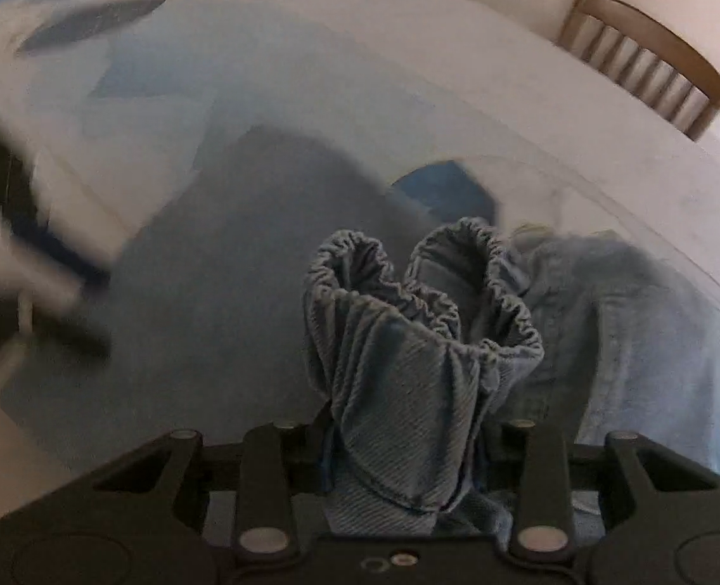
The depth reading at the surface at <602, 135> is 0.39 m.
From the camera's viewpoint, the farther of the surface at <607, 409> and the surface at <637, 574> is the surface at <607, 409>.
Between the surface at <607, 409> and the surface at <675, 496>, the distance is 0.09 m.
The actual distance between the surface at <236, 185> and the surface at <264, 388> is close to 0.13 m.
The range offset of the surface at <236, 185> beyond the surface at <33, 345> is 0.08 m.
